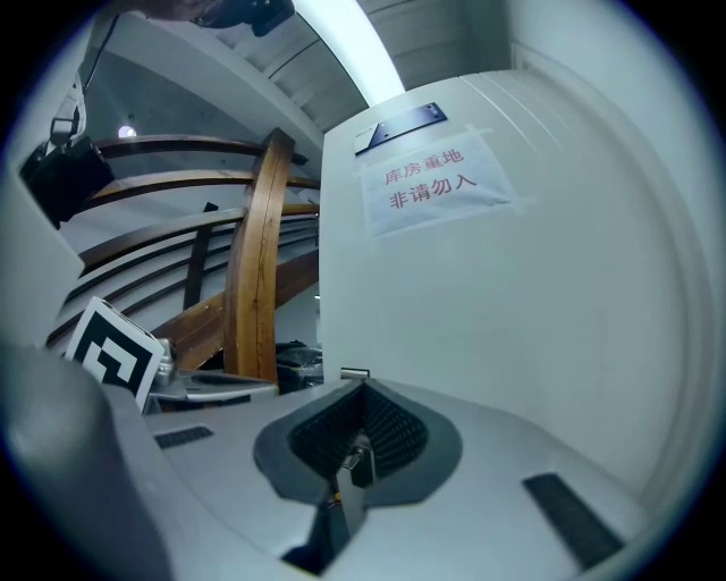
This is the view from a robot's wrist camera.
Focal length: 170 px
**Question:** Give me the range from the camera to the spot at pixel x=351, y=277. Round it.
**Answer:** 15 inches

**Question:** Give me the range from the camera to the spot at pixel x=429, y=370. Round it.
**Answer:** 11 inches

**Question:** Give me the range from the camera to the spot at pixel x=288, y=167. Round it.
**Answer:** 29 inches

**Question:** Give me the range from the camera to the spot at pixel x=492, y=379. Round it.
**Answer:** 9 inches

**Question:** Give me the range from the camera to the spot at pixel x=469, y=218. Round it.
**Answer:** 11 inches

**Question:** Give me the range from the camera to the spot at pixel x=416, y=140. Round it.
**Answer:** 14 inches

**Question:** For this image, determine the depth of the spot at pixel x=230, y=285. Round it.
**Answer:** 21 inches

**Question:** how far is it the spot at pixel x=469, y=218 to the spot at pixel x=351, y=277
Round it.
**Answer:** 10 inches

